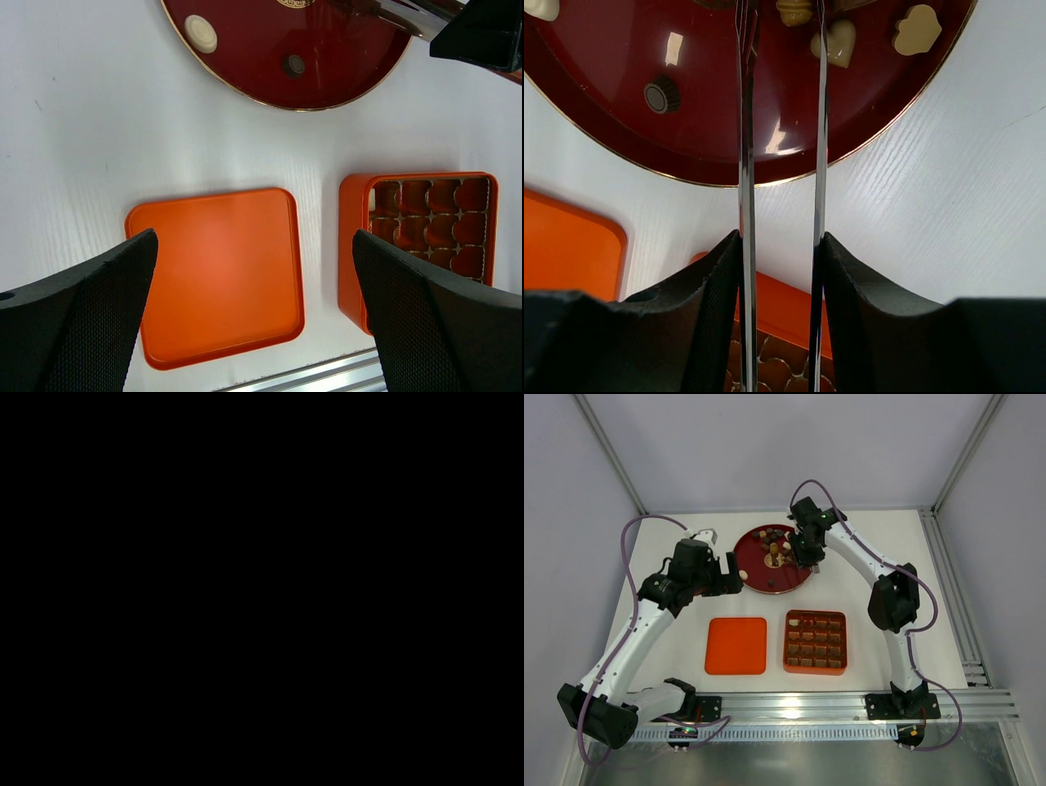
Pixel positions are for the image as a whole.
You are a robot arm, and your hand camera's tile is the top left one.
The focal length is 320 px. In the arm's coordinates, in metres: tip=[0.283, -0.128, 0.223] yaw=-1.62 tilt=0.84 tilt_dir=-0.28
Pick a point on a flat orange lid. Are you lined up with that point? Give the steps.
Flat orange lid: at (216, 273)
Spot straight below the gripper: (207, 202)
Error right in the image ≈ 0.010 m
Error up in the image ≈ -0.081 m
Image right, in the arm's axes = (cos(yaw), sin(yaw)) = (cos(-1.62), sin(-1.62)) = (-0.049, -0.999)
Image up, in the arm's axes = (-sin(yaw), cos(yaw)) = (0.999, -0.049)
Move = error right × image right + error up × image up = 0.010 × (-0.049, -0.999) + (-0.081) × (0.999, -0.049) = (-0.081, -0.006) m
New position = tip + move = (0.283, -0.128) + (-0.081, -0.006) = (0.202, -0.134) m
Length of the move = √((-0.081)² + (-0.006)²) = 0.081 m
Lined up (within 0.02 m)? 0.081 ≥ 0.02, so no
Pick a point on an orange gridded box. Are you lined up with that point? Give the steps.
Orange gridded box: at (349, 212)
Spot straight below the gripper: (207, 202)
Error right in the image ≈ 0.160 m
Error up in the image ≈ -0.012 m
Image right, in the arm's axes = (cos(yaw), sin(yaw)) = (cos(-1.62), sin(-1.62)) = (-0.049, -0.999)
Image up, in the arm's axes = (-sin(yaw), cos(yaw)) = (0.999, -0.049)
Move = error right × image right + error up × image up = 0.160 × (-0.049, -0.999) + (-0.012) × (0.999, -0.049) = (-0.020, -0.159) m
New position = tip + move = (0.283, -0.128) + (-0.020, -0.159) = (0.263, -0.287) m
Length of the move = √((-0.020)² + (-0.159)²) = 0.160 m
Lined up (within 0.02 m)? 0.160 ≥ 0.02, so no
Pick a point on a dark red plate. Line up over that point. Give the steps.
Dark red plate: at (327, 81)
Spot straight below the gripper: (207, 202)
Error right in the image ≈ 0.135 m
Error up in the image ≈ 0.138 m
Image right, in the arm's axes = (cos(yaw), sin(yaw)) = (cos(-1.62), sin(-1.62)) = (-0.049, -0.999)
Image up, in the arm's axes = (-sin(yaw), cos(yaw)) = (0.999, -0.049)
Move = error right × image right + error up × image up = 0.135 × (-0.049, -0.999) + 0.138 × (0.999, -0.049) = (0.131, -0.142) m
New position = tip + move = (0.283, -0.128) + (0.131, -0.142) = (0.414, -0.270) m
Length of the move = √(0.131² + (-0.142)²) = 0.193 m
Already lined up (within 0.02 m)? 0.193 ≥ 0.02, so no
